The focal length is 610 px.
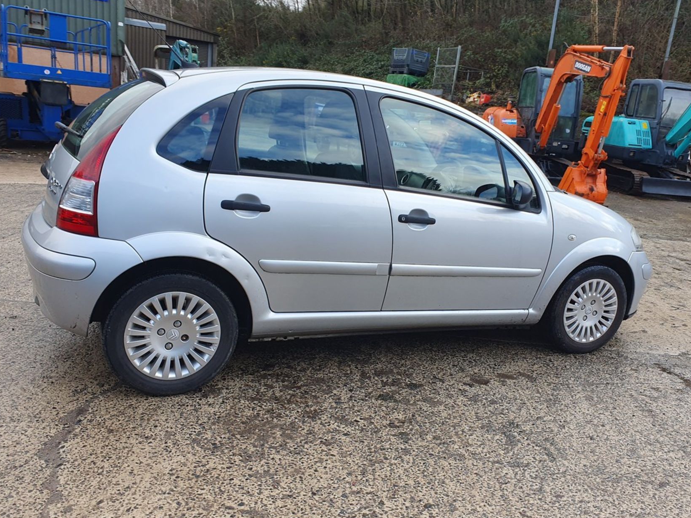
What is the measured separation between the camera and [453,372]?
12.9ft

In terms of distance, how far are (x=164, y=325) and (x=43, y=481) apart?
0.92 metres

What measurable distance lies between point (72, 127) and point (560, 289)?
3.40m

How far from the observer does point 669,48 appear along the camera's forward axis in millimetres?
20058

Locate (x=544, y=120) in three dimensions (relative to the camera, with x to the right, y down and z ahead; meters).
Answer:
(4.49, -3.13, 13.69)

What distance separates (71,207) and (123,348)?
0.76 metres

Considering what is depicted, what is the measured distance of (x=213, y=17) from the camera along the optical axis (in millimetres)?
41264

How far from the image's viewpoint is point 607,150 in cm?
1472

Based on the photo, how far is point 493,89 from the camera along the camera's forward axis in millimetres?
23357

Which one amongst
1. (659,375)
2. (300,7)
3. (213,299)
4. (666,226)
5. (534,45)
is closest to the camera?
(213,299)

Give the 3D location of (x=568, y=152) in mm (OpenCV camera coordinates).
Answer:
(5443, -2593, 14791)

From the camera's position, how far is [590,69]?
11.9m

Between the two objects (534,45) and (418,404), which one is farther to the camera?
(534,45)

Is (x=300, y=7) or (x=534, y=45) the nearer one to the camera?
(x=534, y=45)

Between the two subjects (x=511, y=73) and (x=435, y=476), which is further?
(x=511, y=73)

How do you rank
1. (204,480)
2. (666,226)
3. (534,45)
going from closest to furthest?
1. (204,480)
2. (666,226)
3. (534,45)

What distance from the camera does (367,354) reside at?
13.5ft

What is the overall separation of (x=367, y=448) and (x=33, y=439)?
1584mm

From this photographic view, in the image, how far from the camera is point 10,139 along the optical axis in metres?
13.7

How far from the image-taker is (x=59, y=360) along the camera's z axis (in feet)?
12.1

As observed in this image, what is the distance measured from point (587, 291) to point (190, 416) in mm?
2759

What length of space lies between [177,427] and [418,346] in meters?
1.85

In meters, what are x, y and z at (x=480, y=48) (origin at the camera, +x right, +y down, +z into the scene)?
(5.64, -8.78, 25.40)
